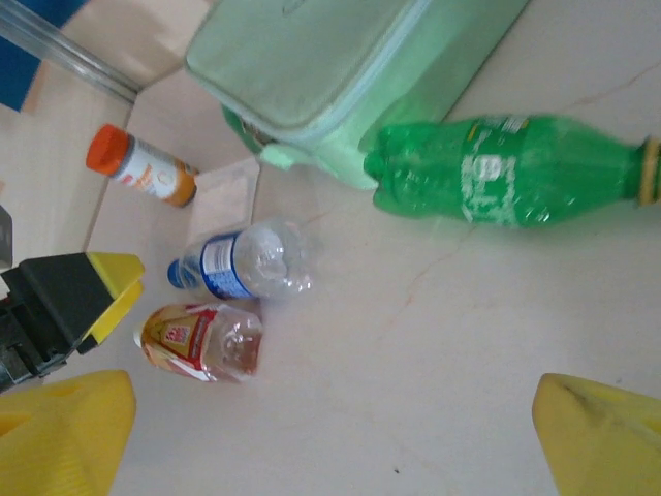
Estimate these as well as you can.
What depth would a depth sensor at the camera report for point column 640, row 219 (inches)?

Around 8.0 inches.

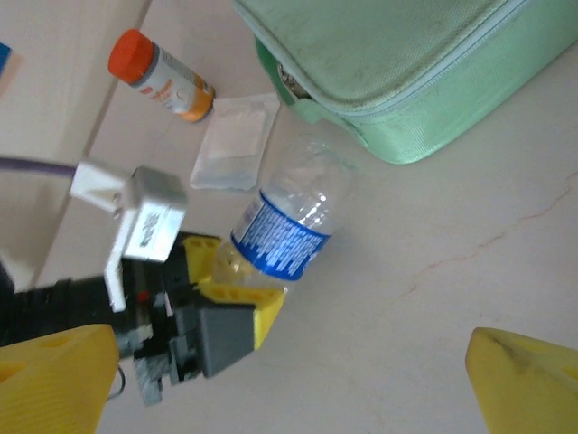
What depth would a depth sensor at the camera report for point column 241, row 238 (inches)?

Around 9.2 inches.

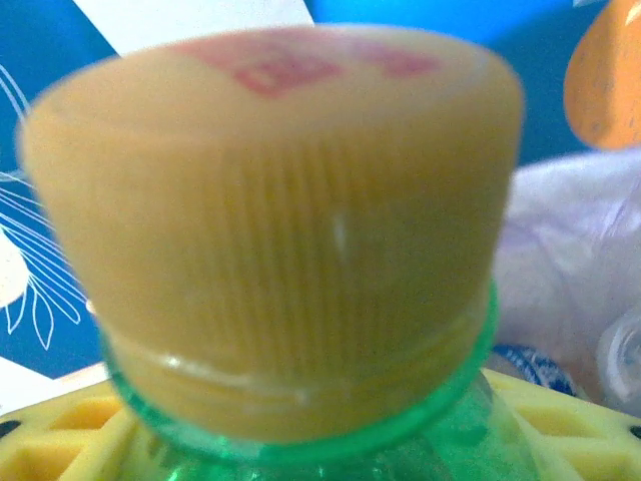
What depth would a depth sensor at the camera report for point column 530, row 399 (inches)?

Around 2.9 inches.

